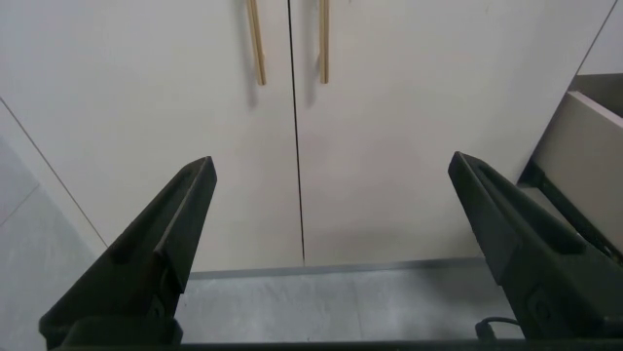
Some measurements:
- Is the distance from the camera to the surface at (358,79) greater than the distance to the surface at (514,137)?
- no
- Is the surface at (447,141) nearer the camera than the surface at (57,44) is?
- no
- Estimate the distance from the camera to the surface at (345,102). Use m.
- about 0.408 m
